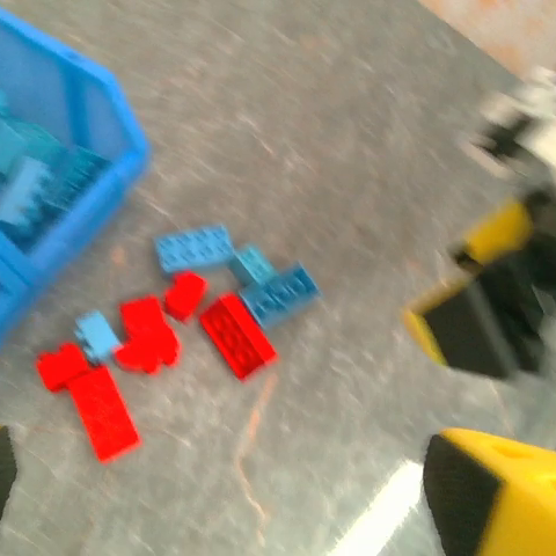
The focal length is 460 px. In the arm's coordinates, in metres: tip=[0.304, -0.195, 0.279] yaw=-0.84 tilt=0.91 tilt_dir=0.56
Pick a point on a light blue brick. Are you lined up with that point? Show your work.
Light blue brick: at (273, 300)
Going straight down, the gripper lands at: (148, 479)
Gap right in the image ≈ 0.097 m
Gap up in the image ≈ 0.138 m
Image right, in the arm's axes = (cos(yaw), sin(yaw)) = (cos(-0.84), sin(-0.84)) = (0.667, -0.745)
Image up, in the arm's axes = (-sin(yaw), cos(yaw)) = (0.745, 0.667)
Move = gap right * image right + gap up * image up = 0.097 * (0.667, -0.745) + 0.138 * (0.745, 0.667) = (0.168, 0.020) m
New position = tip + move = (0.304, -0.195) + (0.168, 0.020) = (0.472, -0.175) m
Length of the move = sqrt(0.168^2 + 0.020^2) = 0.169 m
Lined up (within 0.02 m)? 0.169 >= 0.02, so no
